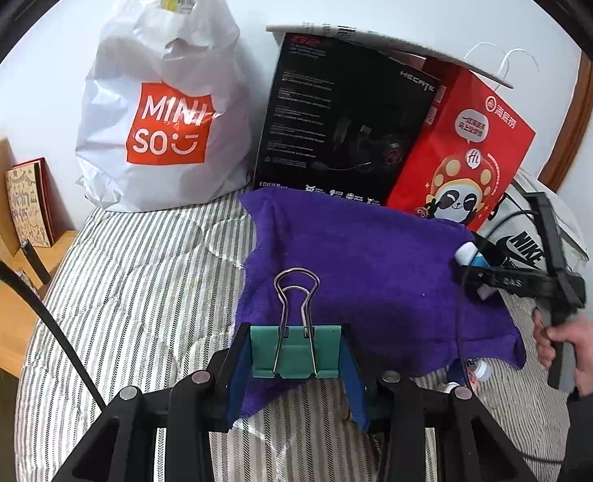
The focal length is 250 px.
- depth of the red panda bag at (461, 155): 0.302 m
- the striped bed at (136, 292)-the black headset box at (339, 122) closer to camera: The striped bed
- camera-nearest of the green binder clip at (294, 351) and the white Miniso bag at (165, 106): The green binder clip
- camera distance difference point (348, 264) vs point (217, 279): 0.047 m
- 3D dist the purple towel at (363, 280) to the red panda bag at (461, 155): 0.252 m
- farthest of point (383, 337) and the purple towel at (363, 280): The purple towel at (363, 280)
